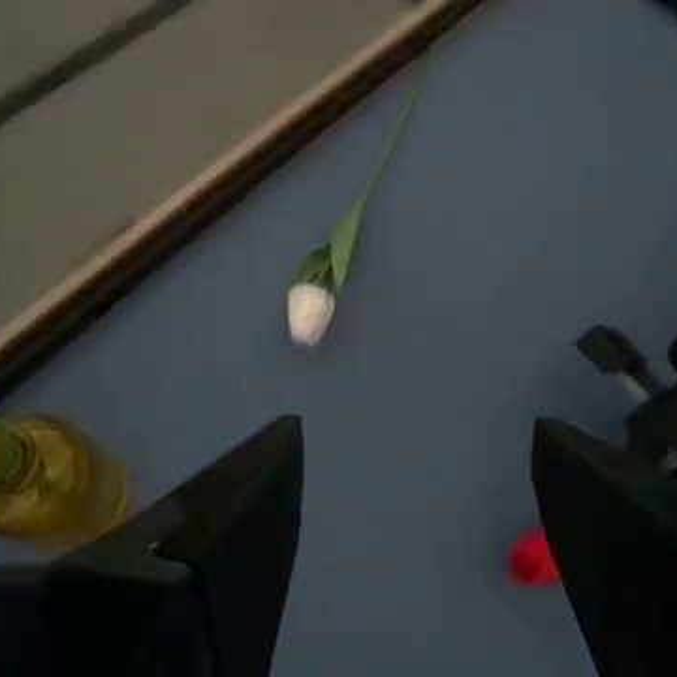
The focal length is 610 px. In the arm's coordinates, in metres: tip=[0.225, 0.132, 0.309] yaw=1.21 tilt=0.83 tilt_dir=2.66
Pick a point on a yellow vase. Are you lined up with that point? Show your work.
Yellow vase: pixel (34, 478)
Spot straight below the gripper: (325, 597)
Error right in the image ≈ -0.148 m
Error up in the image ≈ 0.043 m
Image right, in the arm's axes = (cos(yaw), sin(yaw)) = (cos(1.21), sin(1.21)) = (0.353, 0.936)
Image up, in the arm's axes = (-sin(yaw), cos(yaw)) = (-0.936, 0.353)
Move = error right * image right + error up * image up = -0.148 * (0.353, 0.936) + 0.043 * (-0.936, 0.353) = (-0.092, -0.123) m
Goal = tip + move = (0.225, 0.132) + (-0.092, -0.123) = (0.133, 0.009) m
Length of the move = sqrt((-0.092)^2 + (-0.123)^2) = 0.154 m
Lined up (within 0.02 m)? 0.154 >= 0.02, so no
